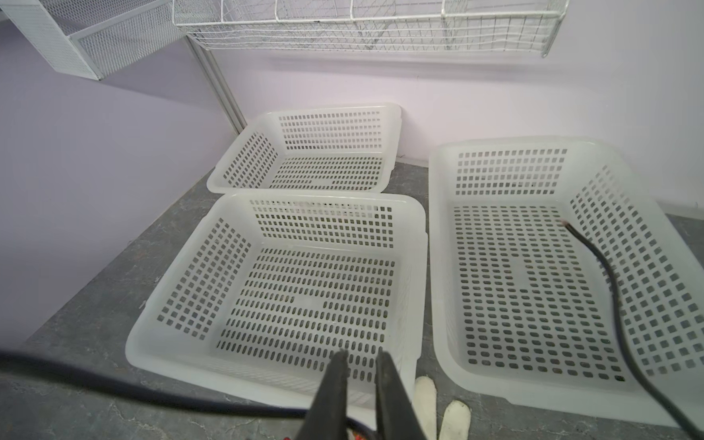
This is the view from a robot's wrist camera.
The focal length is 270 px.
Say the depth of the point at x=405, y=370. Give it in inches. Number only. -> 10.1
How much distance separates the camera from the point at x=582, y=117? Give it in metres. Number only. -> 0.416
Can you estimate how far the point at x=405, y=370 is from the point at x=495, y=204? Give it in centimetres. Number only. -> 34.2
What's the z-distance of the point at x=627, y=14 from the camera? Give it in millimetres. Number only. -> 319
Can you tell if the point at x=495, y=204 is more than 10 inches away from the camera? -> yes
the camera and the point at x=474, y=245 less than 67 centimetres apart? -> yes
